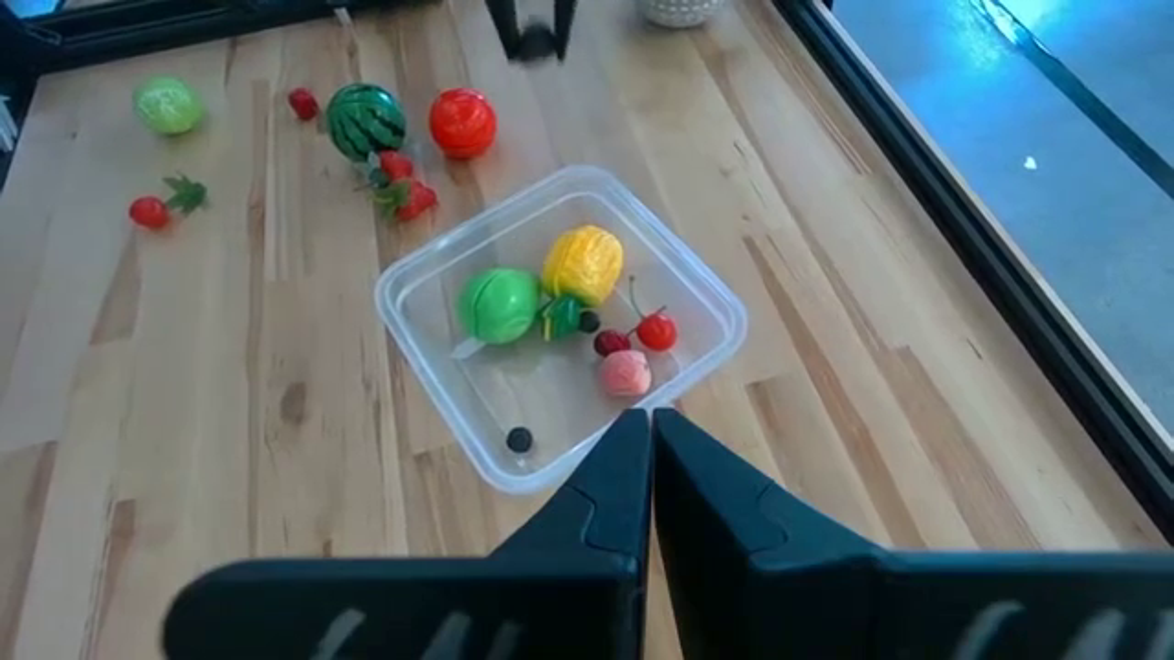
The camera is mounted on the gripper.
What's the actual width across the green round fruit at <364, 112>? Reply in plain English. Maybe 5.6 centimeters.
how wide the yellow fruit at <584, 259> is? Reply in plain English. Something like 4.7 centimeters.
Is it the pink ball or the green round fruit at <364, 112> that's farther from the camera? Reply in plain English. It would be the green round fruit.
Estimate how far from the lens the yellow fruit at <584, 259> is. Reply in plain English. The camera is 39.2 centimeters from the yellow fruit at <584, 259>.
